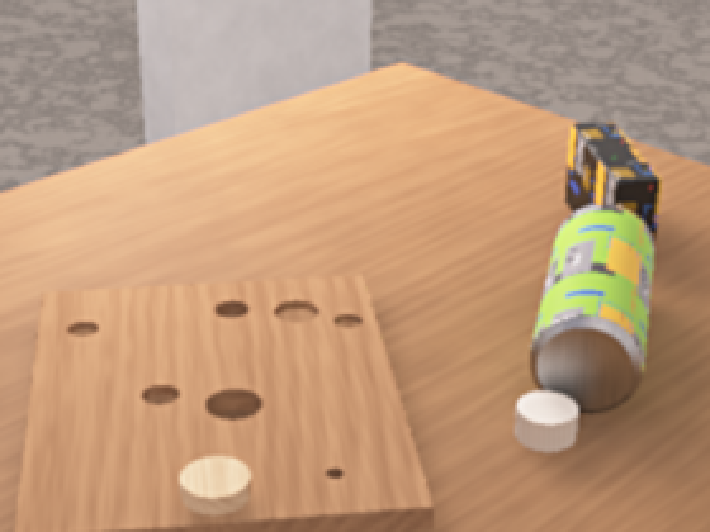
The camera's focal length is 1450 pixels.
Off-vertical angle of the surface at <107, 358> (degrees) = 90 deg
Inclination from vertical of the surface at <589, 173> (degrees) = 1 deg
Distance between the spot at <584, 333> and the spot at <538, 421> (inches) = 1.8 inches
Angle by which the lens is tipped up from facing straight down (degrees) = 63 deg
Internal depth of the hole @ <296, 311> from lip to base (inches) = 0.2 inches
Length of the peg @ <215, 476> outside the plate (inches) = 0.3 inches
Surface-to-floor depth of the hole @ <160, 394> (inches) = 0.2 inches
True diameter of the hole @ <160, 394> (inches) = 0.7 inches
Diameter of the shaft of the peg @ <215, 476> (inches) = 1.2 inches
